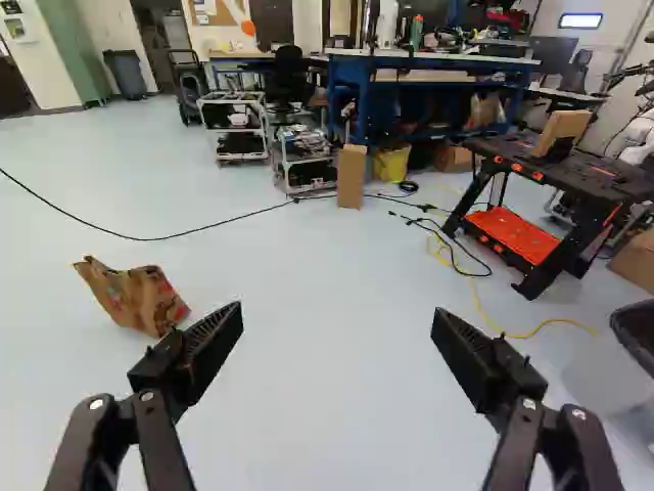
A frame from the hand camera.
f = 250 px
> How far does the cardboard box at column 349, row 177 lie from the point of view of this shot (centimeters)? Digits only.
191.0
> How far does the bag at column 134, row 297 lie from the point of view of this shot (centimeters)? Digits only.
108.1
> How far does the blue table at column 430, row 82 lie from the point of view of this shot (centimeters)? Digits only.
198.2
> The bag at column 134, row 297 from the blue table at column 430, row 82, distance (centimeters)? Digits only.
247.9
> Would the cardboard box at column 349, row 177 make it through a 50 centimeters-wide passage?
Yes.
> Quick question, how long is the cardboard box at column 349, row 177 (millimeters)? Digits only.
480
